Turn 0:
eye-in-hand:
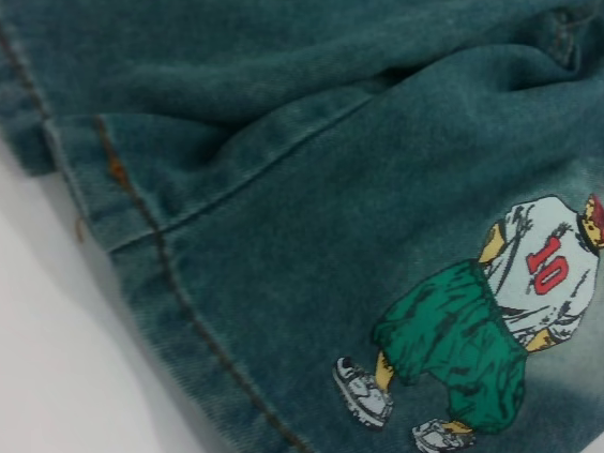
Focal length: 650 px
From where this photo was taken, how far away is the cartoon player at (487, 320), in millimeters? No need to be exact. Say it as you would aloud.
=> Two hundred forty-six millimetres
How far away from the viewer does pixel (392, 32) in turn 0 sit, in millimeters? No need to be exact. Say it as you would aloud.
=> Two hundred forty-eight millimetres
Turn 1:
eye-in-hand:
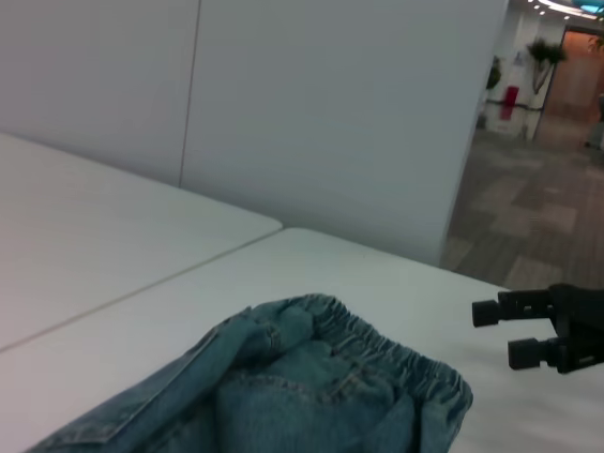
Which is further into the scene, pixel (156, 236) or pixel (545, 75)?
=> Pixel (545, 75)
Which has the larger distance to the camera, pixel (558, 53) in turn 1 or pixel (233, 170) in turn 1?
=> Pixel (558, 53) in turn 1
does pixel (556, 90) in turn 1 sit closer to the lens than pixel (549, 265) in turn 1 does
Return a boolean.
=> False
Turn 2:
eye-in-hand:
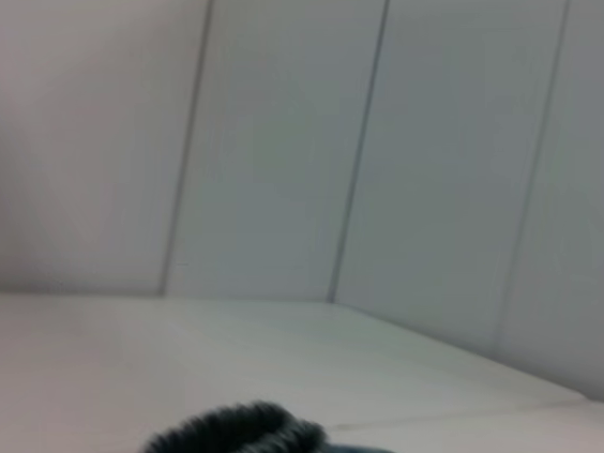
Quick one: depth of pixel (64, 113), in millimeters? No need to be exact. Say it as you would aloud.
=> Eight hundred fifty-four millimetres
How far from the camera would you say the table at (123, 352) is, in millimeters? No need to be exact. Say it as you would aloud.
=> Seven hundred two millimetres
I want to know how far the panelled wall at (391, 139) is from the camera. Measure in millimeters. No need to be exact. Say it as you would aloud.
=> One thousand one hundred fifteen millimetres
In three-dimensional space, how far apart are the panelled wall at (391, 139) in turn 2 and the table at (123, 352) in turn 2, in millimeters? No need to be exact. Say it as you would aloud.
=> Six hundred nine millimetres
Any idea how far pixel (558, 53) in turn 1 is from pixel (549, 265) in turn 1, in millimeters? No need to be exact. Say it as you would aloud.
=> One thousand six hundred ninety-one millimetres
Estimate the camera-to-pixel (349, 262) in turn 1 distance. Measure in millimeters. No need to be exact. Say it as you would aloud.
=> Seven hundred twenty millimetres
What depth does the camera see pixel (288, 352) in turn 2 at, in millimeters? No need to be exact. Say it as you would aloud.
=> Eight hundred five millimetres
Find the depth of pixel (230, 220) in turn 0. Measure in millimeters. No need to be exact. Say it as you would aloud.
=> Two hundred twelve millimetres
